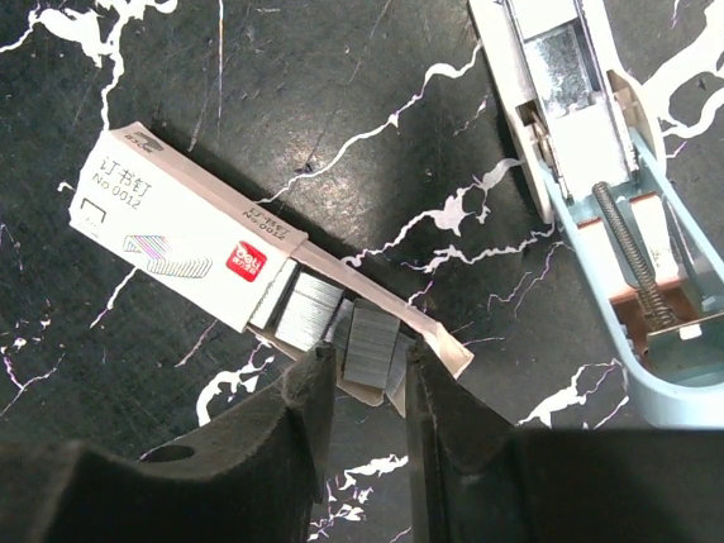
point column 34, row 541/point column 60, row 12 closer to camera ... Point column 34, row 541
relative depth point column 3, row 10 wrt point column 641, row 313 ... 0.058 m
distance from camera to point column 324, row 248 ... 0.157 m
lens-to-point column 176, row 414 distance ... 0.184 m
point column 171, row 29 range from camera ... 0.146 m
